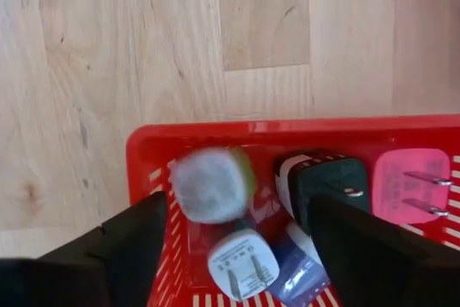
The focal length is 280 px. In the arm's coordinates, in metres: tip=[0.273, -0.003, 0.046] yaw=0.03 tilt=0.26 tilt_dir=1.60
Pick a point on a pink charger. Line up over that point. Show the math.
Pink charger: at (411, 182)
Going straight down, the gripper lands at: (228, 179)
Error right in the picture ≈ 0.080 m
Error up in the picture ≈ 0.005 m
Picture right, in the arm's axes = (cos(yaw), sin(yaw)) = (cos(0.03), sin(0.03)) = (1.000, 0.030)
Picture up, in the arm's axes = (-sin(yaw), cos(yaw)) = (-0.030, 1.000)
Move = error right × picture right + error up × picture up = 0.080 × (1.000, 0.030) + 0.005 × (-0.030, 1.000) = (0.080, 0.007) m
Target = tip + move = (0.273, -0.003) + (0.080, 0.007) = (0.353, 0.004) m
Distance to move = √(0.080² + 0.007²) = 0.080 m
Already lined up (within 0.02 m)? 0.080 ≥ 0.02, so no
